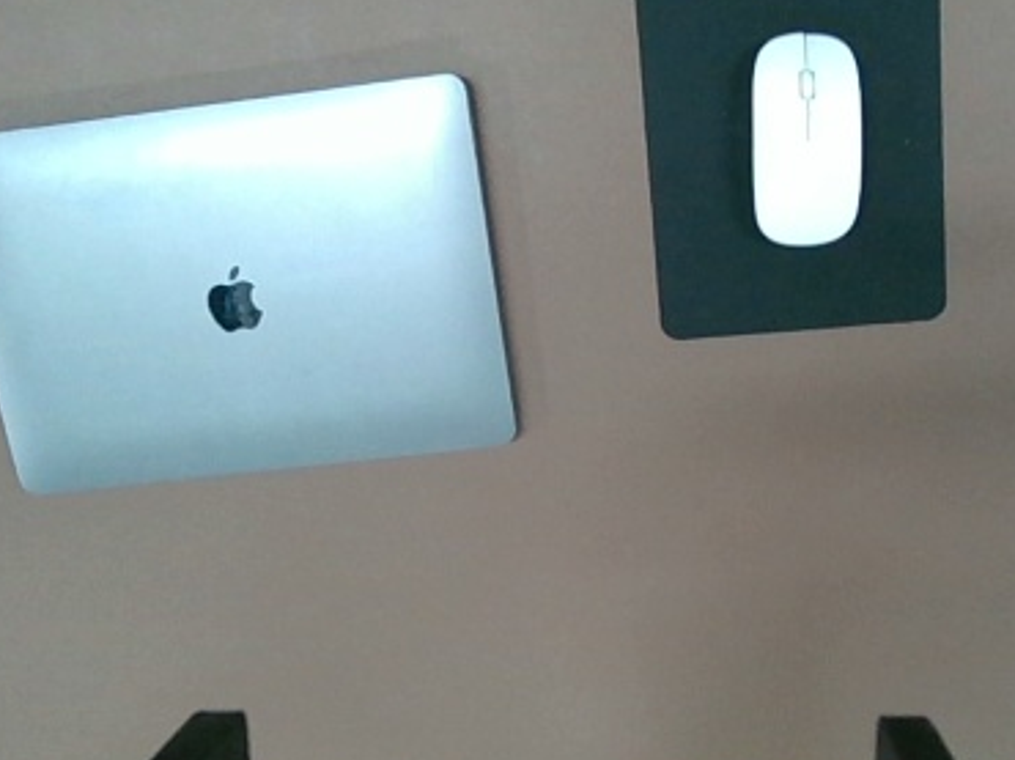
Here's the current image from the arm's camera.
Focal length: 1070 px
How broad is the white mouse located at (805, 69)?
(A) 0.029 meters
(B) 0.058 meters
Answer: (B)
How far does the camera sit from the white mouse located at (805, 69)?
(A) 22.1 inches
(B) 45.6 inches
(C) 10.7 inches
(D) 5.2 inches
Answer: (A)
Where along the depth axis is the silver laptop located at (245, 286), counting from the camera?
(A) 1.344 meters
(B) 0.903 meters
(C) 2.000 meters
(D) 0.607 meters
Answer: (D)
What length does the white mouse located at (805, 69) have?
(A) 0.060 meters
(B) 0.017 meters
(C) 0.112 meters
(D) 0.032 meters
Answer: (C)
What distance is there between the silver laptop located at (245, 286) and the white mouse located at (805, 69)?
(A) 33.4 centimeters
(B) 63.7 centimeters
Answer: (A)
